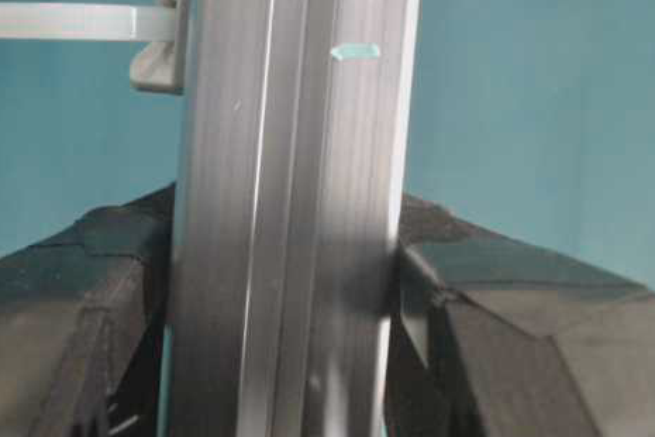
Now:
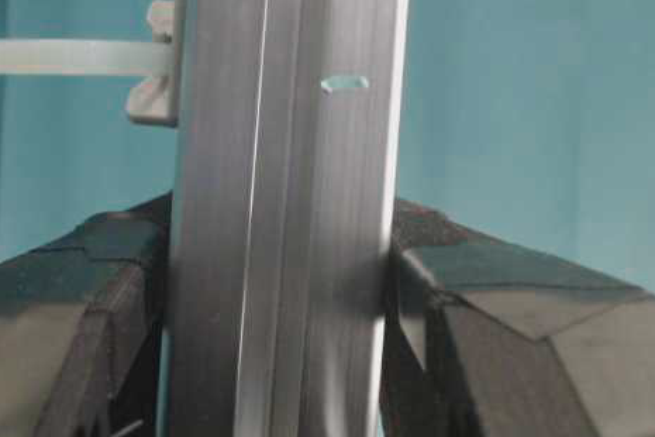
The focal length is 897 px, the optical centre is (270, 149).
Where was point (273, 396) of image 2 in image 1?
moved
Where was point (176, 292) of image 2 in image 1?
moved
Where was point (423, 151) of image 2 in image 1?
[412, 139]
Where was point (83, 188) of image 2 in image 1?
[11, 170]
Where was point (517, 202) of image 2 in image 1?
[520, 202]
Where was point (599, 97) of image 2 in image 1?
[617, 83]
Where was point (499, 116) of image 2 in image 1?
[502, 101]
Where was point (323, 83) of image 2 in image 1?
moved
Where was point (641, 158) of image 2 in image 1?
out of view
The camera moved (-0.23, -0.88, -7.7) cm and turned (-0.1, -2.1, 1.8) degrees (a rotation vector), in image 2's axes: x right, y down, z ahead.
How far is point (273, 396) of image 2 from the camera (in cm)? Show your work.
In image 1: it moved, so can't triangulate
Depth by eye ~ 11.4 cm
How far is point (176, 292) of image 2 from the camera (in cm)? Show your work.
In image 1: it moved, so can't triangulate
Depth by eye ~ 11.4 cm
